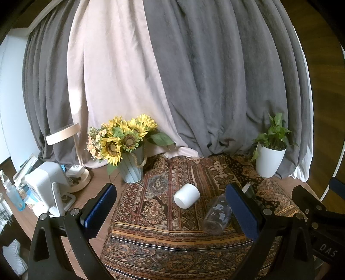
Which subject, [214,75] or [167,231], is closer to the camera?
[167,231]

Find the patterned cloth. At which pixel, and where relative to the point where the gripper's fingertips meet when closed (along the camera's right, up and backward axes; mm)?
(168,243), offset (-7, -227, -156)

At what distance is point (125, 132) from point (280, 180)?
681mm

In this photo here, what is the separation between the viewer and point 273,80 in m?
0.359

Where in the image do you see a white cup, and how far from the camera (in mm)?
(187, 195), 390 mm

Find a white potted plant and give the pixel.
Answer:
[269, 155]

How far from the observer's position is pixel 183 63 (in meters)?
0.414

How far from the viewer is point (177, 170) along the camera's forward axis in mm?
613

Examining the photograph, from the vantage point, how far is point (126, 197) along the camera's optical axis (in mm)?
460

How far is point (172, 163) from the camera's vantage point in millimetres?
671

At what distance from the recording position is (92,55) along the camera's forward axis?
0.421m

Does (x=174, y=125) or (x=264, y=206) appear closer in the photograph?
(x=264, y=206)

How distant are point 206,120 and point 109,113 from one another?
0.436 metres

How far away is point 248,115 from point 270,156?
227mm

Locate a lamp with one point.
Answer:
[63, 134]

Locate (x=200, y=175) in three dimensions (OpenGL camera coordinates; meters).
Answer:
(0.131, -0.128, -0.560)

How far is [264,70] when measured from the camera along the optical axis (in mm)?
367

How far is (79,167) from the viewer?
559 millimetres

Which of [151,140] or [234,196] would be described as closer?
[234,196]

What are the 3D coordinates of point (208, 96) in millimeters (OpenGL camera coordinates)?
(146, 194, -483)

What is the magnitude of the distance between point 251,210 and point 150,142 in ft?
1.855
